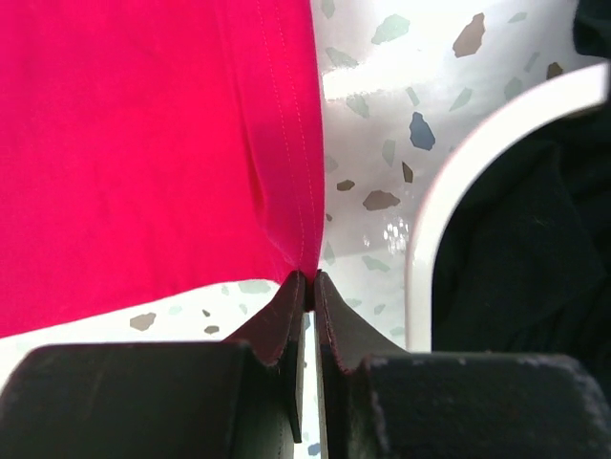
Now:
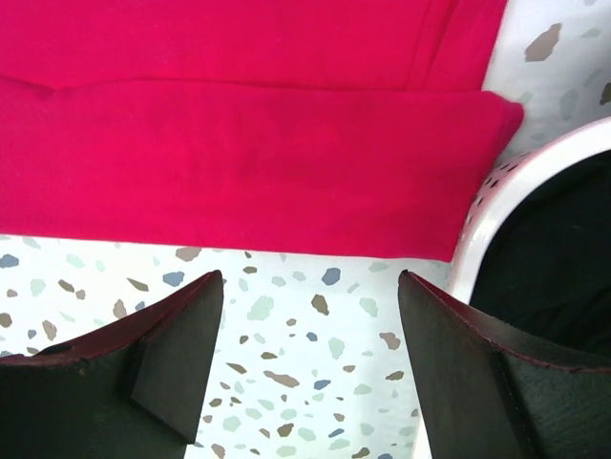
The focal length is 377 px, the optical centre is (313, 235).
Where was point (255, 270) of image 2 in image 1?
[217, 328]
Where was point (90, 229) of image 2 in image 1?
[34, 311]
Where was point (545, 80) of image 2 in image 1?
[482, 73]
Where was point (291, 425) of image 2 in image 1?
out of view
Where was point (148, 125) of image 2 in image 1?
[77, 192]
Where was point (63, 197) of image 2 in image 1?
[1, 281]
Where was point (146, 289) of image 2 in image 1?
hidden
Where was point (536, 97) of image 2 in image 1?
[476, 91]
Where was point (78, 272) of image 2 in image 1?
hidden
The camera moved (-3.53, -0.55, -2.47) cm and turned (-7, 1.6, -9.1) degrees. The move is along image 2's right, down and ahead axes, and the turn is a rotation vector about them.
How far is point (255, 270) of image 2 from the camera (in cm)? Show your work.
Same point in image 1: (217, 328)
Lens distortion: small
Corrected for the turn = (217, 328) rotated by (7, -1.6, 9.1) degrees = (198, 264)
Shift in x = 198 - 255 = -57 px
Pixels from centre = 198 - 313 = -115 px
Depth = (focal length × move right - pixels from centre × move ahead) / shift = (377 × (-3.53) - (-115) × (-2.47)) / (-57) = (-1330.81 - 284.05) / (-57) = -1614.86 / (-57) = 28.3 cm
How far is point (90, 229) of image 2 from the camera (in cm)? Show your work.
Same point in image 1: (34, 311)
Lens distortion: small
Corrected for the turn = (34, 311) rotated by (7, -1.6, 9.1) degrees = (15, 219)
Shift in x = 15 - 90 = -75 px
Pixels from centre = 15 - 313 = -298 px
Depth = (focal length × move right - pixels from centre × move ahead) / shift = (377 × (-3.53) - (-298) × (-2.47)) / (-75) = (-1330.81 - 736.06) / (-75) = -2066.87 / (-75) = 27.6 cm
